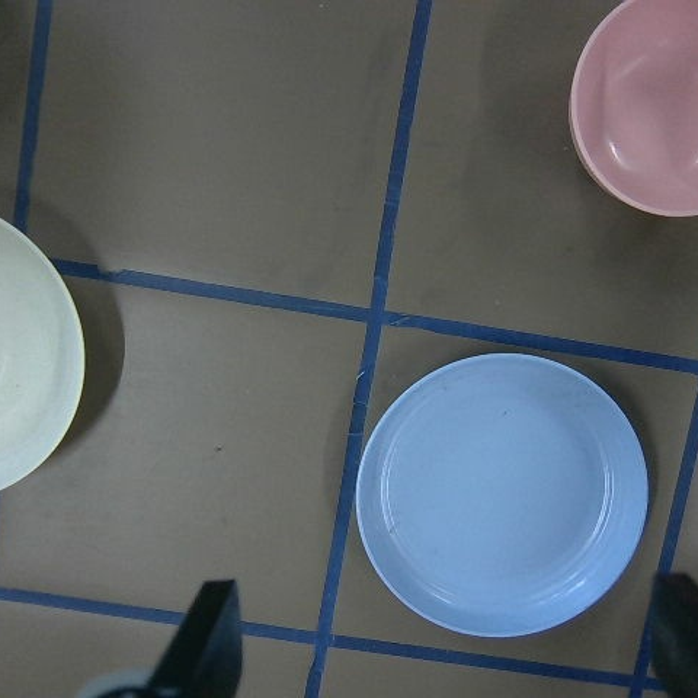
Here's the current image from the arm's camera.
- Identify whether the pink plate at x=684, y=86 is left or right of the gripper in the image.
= right
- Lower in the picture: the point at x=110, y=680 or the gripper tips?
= the point at x=110, y=680
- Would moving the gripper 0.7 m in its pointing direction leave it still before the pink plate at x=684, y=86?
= no
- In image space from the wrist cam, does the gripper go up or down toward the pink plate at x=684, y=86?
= up
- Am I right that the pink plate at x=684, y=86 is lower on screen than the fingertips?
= no
